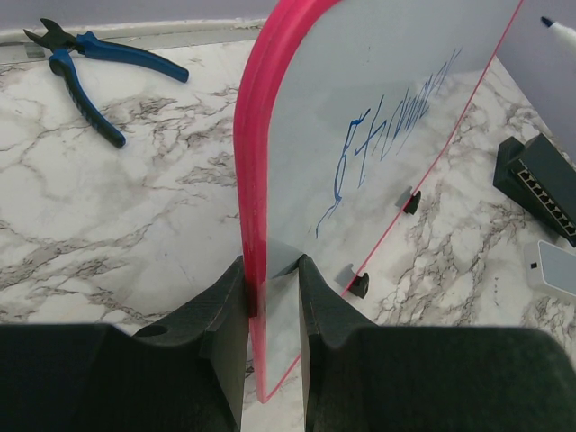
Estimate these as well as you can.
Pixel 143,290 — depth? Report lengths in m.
0.301 metres

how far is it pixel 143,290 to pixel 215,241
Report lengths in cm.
7.8 centimetres

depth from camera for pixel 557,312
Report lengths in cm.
49.0 centimetres

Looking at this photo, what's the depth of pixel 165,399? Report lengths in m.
0.053 metres

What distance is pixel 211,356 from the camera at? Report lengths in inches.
2.7 inches

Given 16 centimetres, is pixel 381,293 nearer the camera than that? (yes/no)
no

